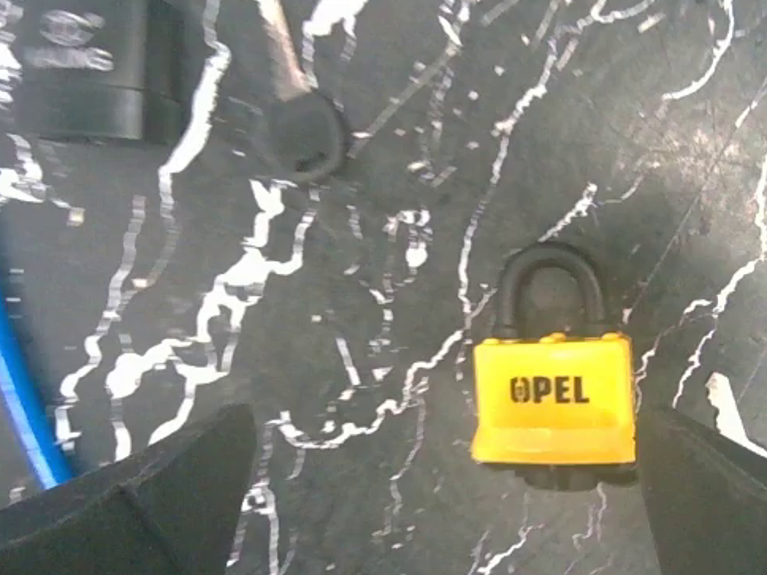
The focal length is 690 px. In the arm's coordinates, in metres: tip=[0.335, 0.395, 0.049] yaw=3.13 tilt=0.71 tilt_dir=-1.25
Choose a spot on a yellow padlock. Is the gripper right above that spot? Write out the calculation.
Yellow padlock: pixel (552, 380)
Spot straight below the gripper: (452, 376)
Gap right in the image ≈ 0.028 m
Gap up in the image ≈ 0.007 m
Image right, in the arm's axes = (cos(yaw), sin(yaw)) = (cos(3.13), sin(3.13)) = (-1.000, 0.012)
Image up, in the arm's axes = (-sin(yaw), cos(yaw)) = (-0.012, -1.000)
Move = gap right × image right + gap up × image up = 0.028 × (-1.000, 0.012) + 0.007 × (-0.012, -1.000) = (-0.028, -0.007) m
Goal = tip + move = (0.335, 0.395) + (-0.028, -0.007) = (0.307, 0.388) m
Distance to move = √((-0.028)² + (-0.007)²) = 0.029 m
Lined up (within 0.02 m)? 0.029 ≥ 0.02, so no
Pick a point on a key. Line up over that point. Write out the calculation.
Key: pixel (305, 133)
Spot straight below the gripper: (452, 376)
Gap right in the image ≈ -0.038 m
Gap up in the image ≈ 0.061 m
Image right, in the arm's axes = (cos(yaw), sin(yaw)) = (cos(3.13), sin(3.13)) = (-1.000, 0.012)
Image up, in the arm's axes = (-sin(yaw), cos(yaw)) = (-0.012, -1.000)
Move = gap right × image right + gap up × image up = -0.038 × (-1.000, 0.012) + 0.061 × (-0.012, -1.000) = (0.037, -0.061) m
Goal = tip + move = (0.335, 0.395) + (0.037, -0.061) = (0.372, 0.334) m
Distance to move = √(0.037² + (-0.061)²) = 0.071 m
Lined up to begin with (within 0.02 m)? 0.071 ≥ 0.02, so no
